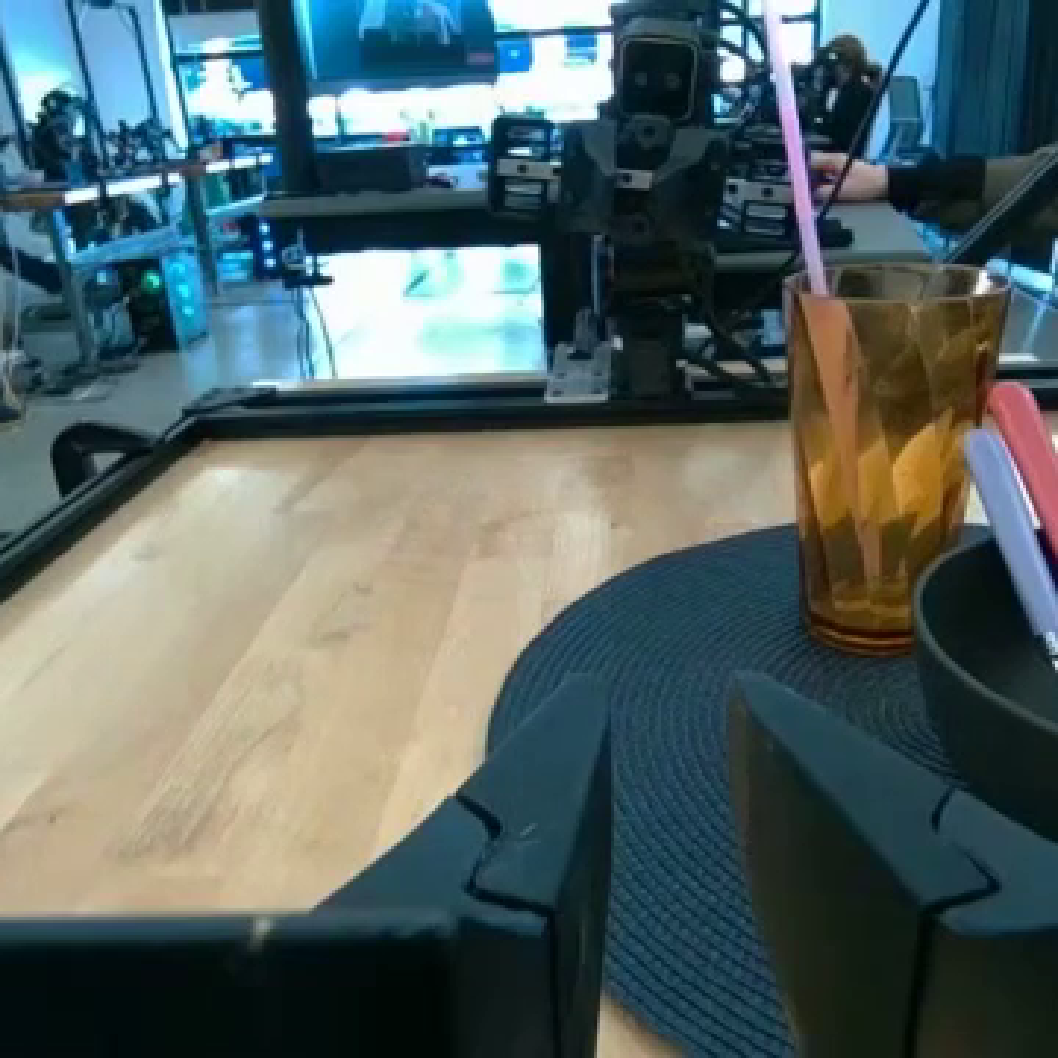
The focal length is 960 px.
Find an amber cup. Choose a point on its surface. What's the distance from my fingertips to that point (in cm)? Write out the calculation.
Where the fingertips would meet: pixel (660, 705), depth ≈ 11.0 cm
Amber cup: pixel (894, 342), depth ≈ 36.7 cm
Forward = object depth − fingertip depth = 36.7 − 11.0 = 25.7 cm
Right of the fingertips ≈ 11.5 cm
Down from the fingertips ≈ -9.5 cm
Distance = √(forward² + right² + down²) = √(25.7² + 11.5² + (-9.5)²) = 29.7 cm
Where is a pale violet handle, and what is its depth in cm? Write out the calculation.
Location: (997, 486)
Opposite edges: (976, 429), (1054, 632)
Size in pixels = √((1054 − 976)² + (632 − 429)²) = 217 px
Physical size ≈ 8.3 cm
Distance = focal length × physical size ÷ size in pixels = 960 × 8.3 ÷ 217 = 36.7 cm
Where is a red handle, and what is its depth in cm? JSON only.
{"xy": [1012, 401], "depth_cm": 37.3}
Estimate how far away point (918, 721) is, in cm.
38.2
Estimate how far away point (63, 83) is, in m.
4.465
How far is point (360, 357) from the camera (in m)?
4.063
